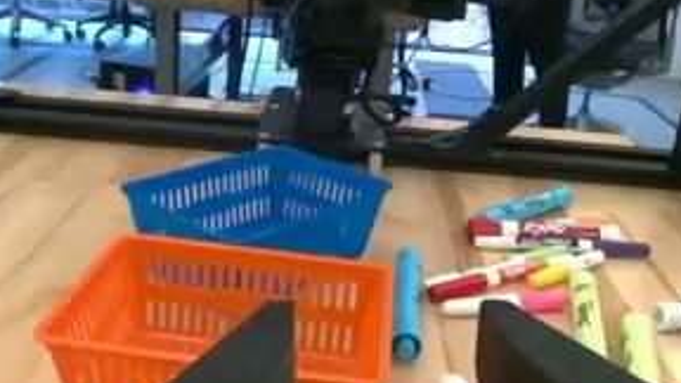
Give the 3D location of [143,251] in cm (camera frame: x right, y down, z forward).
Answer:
(-10.8, 3.3, 41.6)

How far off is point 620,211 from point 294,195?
29.9 cm

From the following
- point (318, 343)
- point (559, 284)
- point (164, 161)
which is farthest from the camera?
point (164, 161)

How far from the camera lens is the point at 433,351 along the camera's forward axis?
444 millimetres

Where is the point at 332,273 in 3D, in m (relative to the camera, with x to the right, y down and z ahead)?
(-0.005, 0.045, 0.418)

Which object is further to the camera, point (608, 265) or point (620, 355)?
point (608, 265)

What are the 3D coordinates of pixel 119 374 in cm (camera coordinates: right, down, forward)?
(-9.4, 7.7, 31.9)

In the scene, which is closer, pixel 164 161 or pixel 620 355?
pixel 620 355

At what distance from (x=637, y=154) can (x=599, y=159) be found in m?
0.045

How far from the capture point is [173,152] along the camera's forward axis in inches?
28.68

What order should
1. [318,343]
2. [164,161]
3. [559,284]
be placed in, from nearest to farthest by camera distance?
[318,343], [559,284], [164,161]

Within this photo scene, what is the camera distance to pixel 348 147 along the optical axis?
726 mm

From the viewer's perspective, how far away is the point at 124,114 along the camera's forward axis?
31.11 inches

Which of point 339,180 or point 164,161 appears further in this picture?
point 164,161

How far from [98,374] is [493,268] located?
298 mm

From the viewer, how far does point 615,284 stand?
54.5 centimetres

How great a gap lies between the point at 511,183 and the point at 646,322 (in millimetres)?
279

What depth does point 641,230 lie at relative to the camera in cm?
64.7

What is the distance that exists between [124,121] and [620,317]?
49.3 cm

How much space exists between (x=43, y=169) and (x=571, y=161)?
0.491 meters

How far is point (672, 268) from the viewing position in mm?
580

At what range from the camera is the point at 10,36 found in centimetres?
444.0

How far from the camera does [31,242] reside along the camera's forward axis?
1.722 ft
